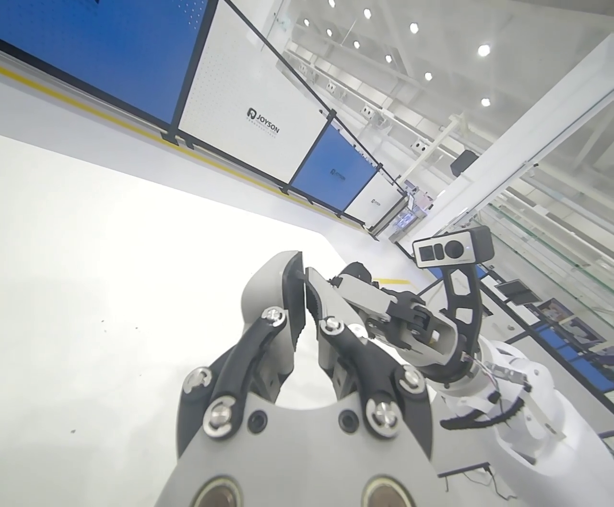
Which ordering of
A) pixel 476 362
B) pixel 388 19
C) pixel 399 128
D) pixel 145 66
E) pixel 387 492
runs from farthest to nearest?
pixel 399 128
pixel 388 19
pixel 145 66
pixel 476 362
pixel 387 492

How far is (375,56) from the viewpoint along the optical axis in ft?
13.820

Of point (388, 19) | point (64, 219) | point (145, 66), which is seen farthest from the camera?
point (388, 19)

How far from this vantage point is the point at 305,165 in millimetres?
2494

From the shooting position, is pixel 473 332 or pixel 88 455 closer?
pixel 88 455

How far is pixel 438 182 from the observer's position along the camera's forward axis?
12.859 feet

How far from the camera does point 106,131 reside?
144.4 centimetres

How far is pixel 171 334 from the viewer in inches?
9.80

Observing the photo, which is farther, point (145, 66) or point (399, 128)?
point (399, 128)

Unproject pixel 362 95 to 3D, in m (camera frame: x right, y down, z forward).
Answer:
(1.333, -3.619, 4.584)

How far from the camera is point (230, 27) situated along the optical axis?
1.374m

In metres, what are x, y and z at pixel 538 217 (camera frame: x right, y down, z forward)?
(3.969, -0.835, 3.507)

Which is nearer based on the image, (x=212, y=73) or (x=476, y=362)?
(x=476, y=362)

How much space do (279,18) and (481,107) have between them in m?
3.672

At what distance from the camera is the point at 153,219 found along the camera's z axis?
0.349 m

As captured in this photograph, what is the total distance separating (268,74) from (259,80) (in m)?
0.086

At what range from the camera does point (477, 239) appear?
0.200 metres

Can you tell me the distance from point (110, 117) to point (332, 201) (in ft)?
8.047

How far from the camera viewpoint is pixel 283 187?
262.5 cm

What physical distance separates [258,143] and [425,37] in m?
3.422

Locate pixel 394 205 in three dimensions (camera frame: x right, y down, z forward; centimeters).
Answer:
(163.3, -106.8, 380.0)

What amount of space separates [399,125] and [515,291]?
3.562 m

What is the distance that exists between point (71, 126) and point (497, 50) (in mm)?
4501
